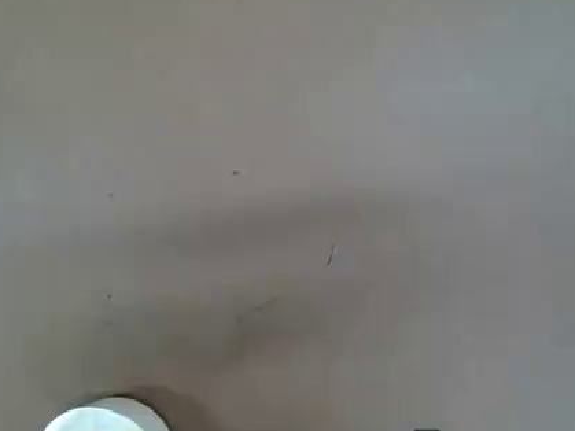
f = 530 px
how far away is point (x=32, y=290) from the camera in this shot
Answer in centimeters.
46.6 centimeters
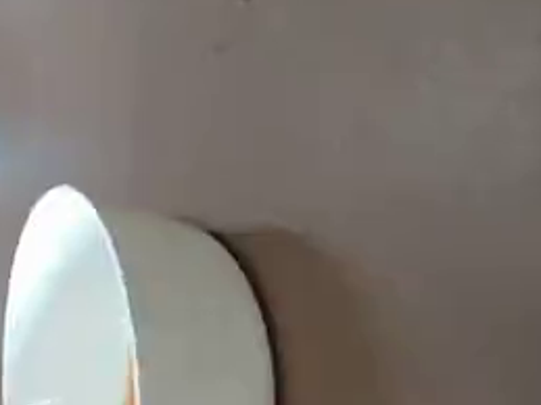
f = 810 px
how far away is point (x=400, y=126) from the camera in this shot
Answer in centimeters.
18.3 centimeters
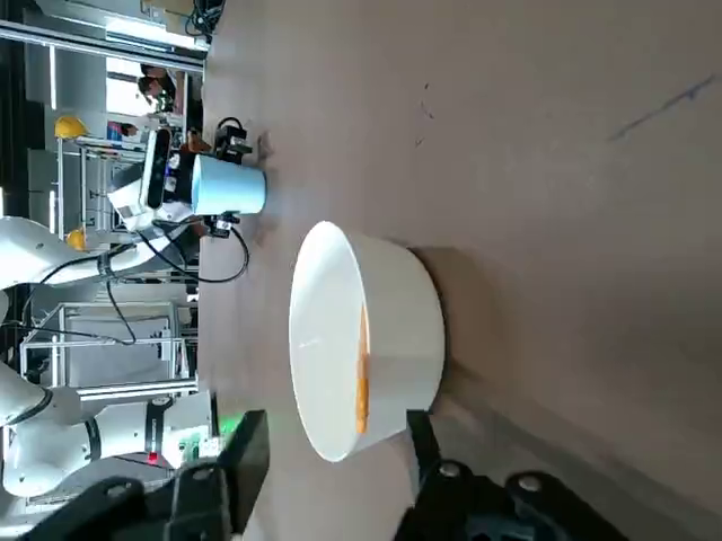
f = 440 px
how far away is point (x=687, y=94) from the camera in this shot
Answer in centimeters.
11.1 centimeters
